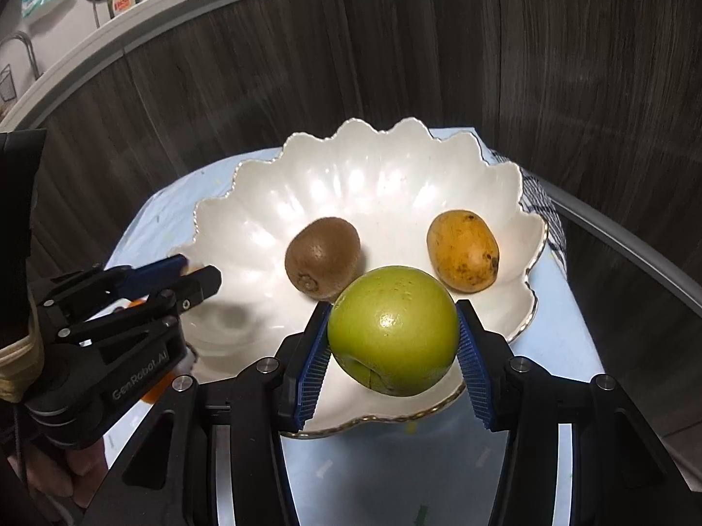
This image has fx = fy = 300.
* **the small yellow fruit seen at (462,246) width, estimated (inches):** 1.9
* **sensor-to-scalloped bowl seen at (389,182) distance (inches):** 11.9
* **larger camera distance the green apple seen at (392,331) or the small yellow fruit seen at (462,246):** small yellow fruit
